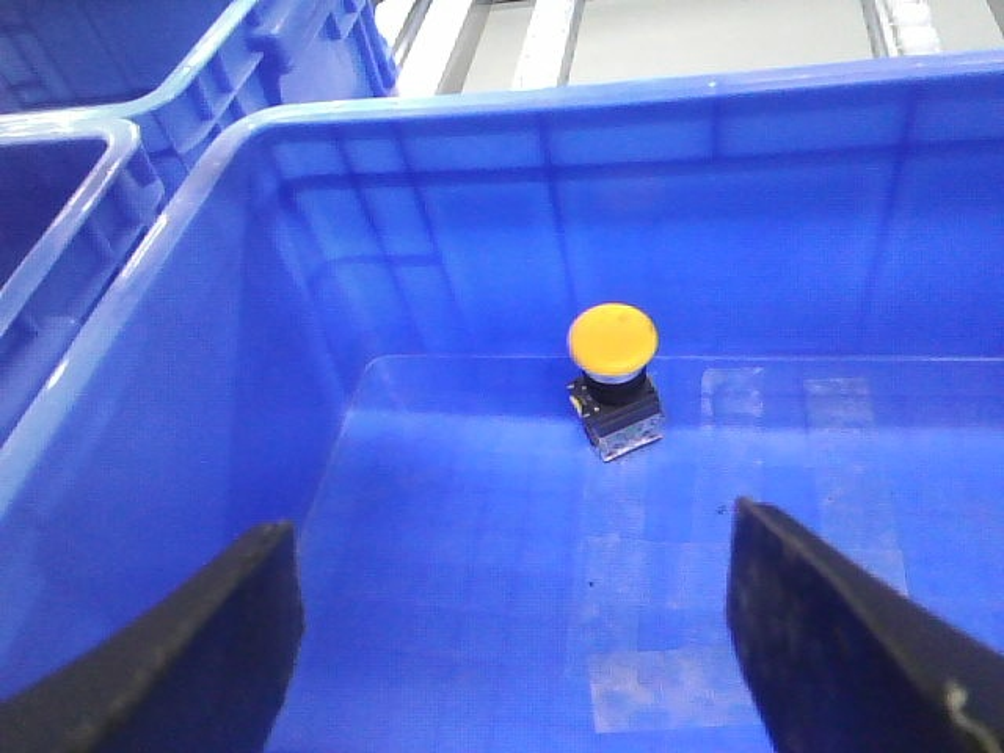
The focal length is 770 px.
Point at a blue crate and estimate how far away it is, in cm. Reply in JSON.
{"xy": [325, 349], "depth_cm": 39.1}
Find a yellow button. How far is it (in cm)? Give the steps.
Pixel: (612, 338)
Edges: (568, 339), (656, 339)
Apparent size = 656 - 568 = 88 px
Real size ~ 3.6 cm
Distance from the camera = focal length * real size / apparent size = 770 * 3.6 / 88 = 31.5 cm
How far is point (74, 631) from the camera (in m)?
0.24
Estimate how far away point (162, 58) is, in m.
0.68
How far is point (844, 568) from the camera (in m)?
0.09
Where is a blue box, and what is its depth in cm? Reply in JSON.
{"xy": [82, 192], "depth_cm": 31.6}
